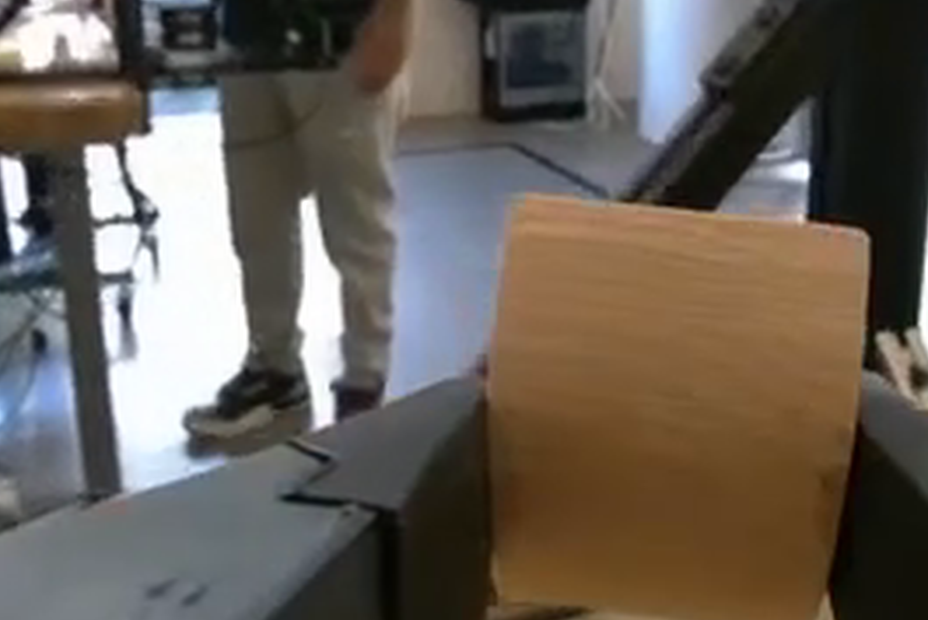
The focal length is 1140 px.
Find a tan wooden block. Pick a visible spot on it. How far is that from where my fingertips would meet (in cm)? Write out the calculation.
Where the fingertips would meet: pixel (641, 437), depth ≈ 11.0 cm
Tan wooden block: pixel (674, 411), depth ≈ 9.6 cm
Ahead = object depth - fingertip depth = 9.6 - 11.0 = -1.4 cm
Right of the fingertips ≈ 0.1 cm
Down from the fingertips ≈ -0.5 cm
Straight-line distance = sqrt(ahead^2 + right^2 + down^2) = sqrt((-1.4)^2 + 0.1^2 + (-0.5)^2) = 1.5 cm
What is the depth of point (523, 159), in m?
4.589
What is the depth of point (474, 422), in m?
0.095
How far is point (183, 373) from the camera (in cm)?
256.0
